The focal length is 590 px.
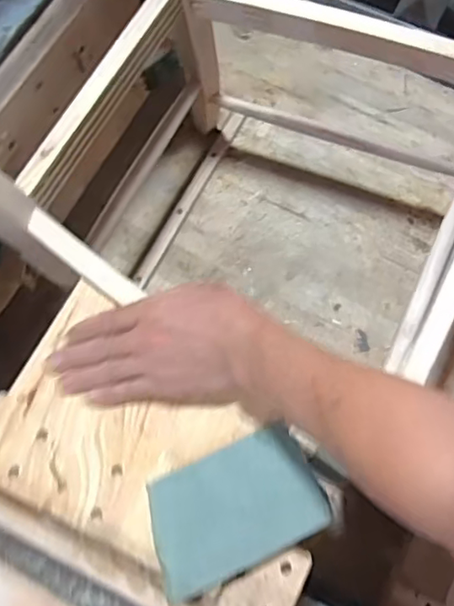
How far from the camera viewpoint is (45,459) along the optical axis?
0.556 metres

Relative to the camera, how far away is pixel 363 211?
3.239ft

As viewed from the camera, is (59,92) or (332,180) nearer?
(59,92)

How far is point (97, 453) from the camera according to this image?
554mm

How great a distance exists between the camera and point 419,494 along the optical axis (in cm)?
31.3

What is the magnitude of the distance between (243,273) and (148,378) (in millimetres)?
479

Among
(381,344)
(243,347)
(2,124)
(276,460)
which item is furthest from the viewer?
(381,344)

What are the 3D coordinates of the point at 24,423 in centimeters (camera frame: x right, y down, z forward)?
(-16.9, 9.8, 56.4)

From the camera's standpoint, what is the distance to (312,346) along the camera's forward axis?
438mm

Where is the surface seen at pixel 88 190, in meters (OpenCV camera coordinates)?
(-0.216, -0.190, 0.981)

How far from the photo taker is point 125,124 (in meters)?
0.949

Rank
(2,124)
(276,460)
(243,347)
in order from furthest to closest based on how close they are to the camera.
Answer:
(2,124) > (276,460) > (243,347)

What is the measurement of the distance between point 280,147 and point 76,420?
0.641 meters

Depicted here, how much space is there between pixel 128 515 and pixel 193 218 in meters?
0.581

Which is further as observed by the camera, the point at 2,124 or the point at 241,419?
the point at 2,124

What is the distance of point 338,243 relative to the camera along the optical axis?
98.1 cm

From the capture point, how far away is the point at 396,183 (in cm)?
99.2

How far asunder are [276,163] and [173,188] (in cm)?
18.8

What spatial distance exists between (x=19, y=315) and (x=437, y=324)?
2.089 feet

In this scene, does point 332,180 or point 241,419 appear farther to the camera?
point 332,180

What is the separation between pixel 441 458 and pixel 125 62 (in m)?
0.518

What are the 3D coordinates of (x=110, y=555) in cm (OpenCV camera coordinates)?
(-8.7, 19.8, 52.8)

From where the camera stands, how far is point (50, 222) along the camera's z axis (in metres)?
0.601
